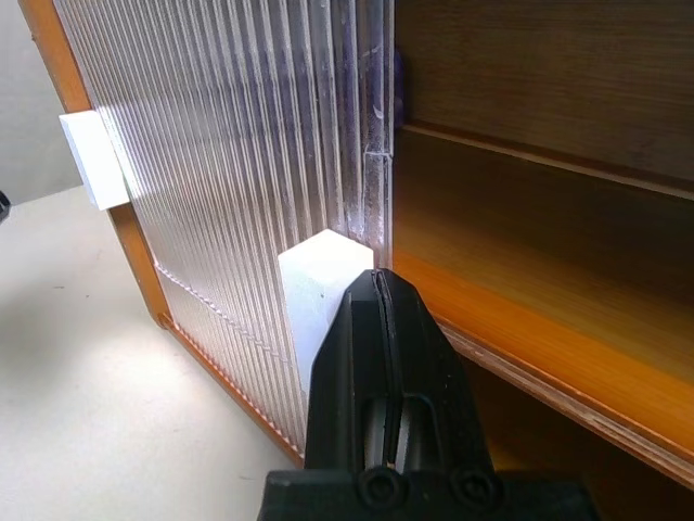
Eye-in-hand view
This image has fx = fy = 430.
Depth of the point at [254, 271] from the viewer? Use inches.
Estimated at 6.3in.
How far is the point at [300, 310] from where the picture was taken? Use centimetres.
It's about 11.5cm away.
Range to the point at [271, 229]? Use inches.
I'd say 5.5in.
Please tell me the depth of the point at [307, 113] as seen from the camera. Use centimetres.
Its depth is about 10.4cm.
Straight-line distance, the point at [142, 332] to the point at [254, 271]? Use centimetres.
About 24.6cm apart.
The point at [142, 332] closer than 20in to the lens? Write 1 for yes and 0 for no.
1
